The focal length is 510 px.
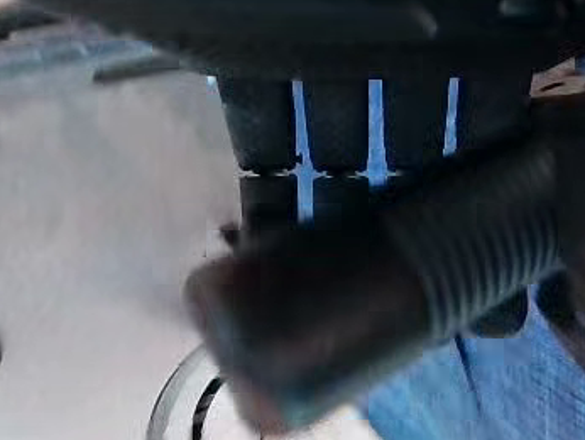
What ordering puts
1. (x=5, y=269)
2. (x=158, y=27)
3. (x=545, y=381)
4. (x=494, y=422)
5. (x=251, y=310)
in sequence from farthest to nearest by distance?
(x=5, y=269) → (x=494, y=422) → (x=545, y=381) → (x=251, y=310) → (x=158, y=27)

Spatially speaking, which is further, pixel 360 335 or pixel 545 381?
pixel 545 381

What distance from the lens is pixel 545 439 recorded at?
10.24 inches

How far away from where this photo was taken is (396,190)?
0.304 feet

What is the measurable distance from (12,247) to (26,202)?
0.063 metres

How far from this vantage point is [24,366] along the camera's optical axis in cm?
79.6

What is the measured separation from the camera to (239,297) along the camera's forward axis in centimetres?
8.7

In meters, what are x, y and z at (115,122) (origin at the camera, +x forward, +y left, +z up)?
(0.775, 0.235, 0.132)

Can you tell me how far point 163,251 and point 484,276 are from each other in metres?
0.807

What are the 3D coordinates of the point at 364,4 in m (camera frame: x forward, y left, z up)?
(0.061, -0.009, 0.025)

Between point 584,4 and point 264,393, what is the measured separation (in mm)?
72

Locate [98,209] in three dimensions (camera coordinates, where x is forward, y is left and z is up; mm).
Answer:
(791, 265, 14)

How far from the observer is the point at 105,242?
809 mm

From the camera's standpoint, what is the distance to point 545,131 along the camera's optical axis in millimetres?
78

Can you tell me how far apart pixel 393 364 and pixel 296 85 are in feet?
0.166

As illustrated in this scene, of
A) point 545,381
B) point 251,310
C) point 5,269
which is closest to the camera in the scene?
point 251,310

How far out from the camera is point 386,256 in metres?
0.085

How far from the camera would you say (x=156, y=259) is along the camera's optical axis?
0.852 meters

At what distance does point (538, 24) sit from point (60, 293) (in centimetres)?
82.0

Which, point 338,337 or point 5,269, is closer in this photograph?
point 338,337

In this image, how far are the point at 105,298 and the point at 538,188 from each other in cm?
82.0

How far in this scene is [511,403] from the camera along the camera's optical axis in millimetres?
277

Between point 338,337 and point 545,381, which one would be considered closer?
point 338,337
